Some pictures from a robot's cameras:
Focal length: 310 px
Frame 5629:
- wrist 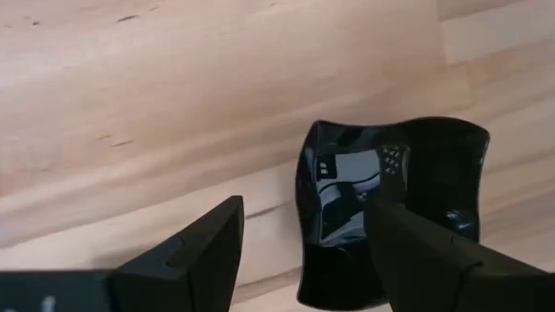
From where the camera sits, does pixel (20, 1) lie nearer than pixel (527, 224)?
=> yes
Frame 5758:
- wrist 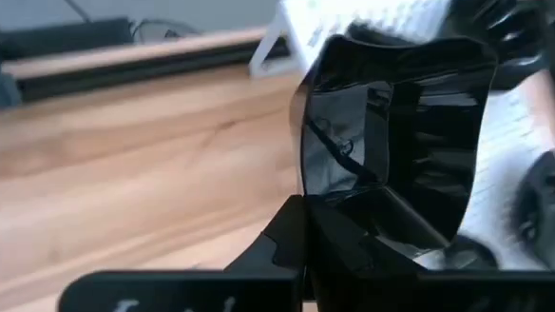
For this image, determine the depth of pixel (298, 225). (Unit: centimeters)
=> I'd estimate 7.9 cm.
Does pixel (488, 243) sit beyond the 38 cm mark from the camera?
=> no
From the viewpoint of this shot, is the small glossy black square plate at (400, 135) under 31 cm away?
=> yes
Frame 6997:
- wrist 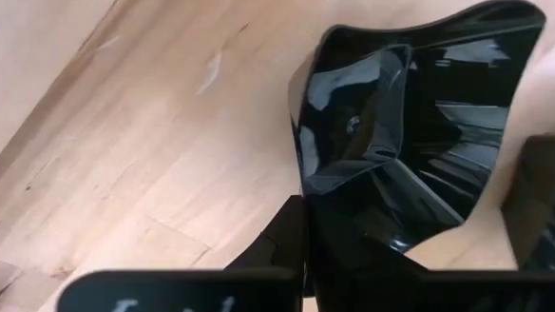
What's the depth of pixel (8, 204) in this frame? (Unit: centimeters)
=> Its depth is about 11.3 cm.
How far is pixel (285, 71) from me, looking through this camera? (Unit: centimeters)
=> 11.3 cm or so.
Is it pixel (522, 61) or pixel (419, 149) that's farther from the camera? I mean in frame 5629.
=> It's pixel (522, 61).
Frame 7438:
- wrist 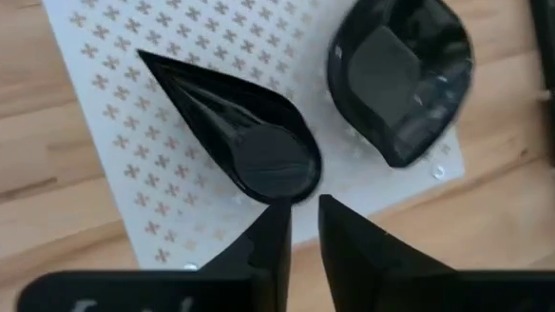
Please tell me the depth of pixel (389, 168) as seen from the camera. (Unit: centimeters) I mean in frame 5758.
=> Close to 15.1 cm.
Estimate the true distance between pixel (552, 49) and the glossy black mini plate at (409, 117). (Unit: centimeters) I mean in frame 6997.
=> Looks like 9.5 cm.
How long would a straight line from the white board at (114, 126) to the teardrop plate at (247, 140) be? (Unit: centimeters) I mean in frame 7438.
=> My estimate is 7.0 cm.
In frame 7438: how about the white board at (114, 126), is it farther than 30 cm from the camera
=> no
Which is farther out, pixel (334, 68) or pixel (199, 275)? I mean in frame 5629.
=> It's pixel (334, 68).
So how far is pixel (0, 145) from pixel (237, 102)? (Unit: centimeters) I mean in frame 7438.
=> They're about 24.1 cm apart.
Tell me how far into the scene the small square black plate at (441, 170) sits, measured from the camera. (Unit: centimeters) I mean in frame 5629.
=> 14.4 cm, roughly.
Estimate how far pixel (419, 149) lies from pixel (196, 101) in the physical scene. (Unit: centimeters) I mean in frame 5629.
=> They're about 10.8 cm apart.
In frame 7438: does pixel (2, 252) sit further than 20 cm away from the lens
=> yes
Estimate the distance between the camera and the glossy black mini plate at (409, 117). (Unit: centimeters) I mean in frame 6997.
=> 10.0 cm or so.
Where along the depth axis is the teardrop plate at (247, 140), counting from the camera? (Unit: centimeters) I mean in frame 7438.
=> 15.6 cm, roughly.
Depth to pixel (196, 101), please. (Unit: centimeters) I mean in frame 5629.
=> 14.9 cm.
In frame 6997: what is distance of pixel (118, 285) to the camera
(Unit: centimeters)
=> That's 3.3 cm.
